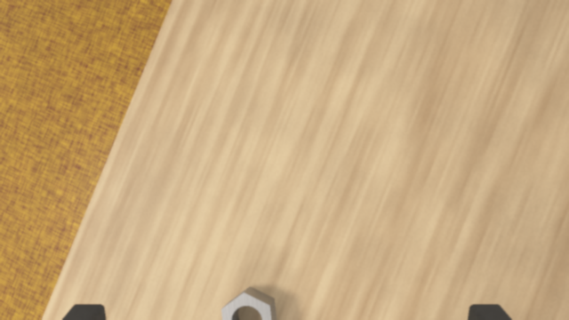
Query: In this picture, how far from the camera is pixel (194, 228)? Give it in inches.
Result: 8.7 inches
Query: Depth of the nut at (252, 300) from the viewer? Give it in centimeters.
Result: 20.0 centimeters
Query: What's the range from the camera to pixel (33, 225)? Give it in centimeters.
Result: 106.4 centimeters
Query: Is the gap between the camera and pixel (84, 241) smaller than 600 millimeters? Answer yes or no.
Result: yes
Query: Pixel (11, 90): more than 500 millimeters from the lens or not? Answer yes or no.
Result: yes
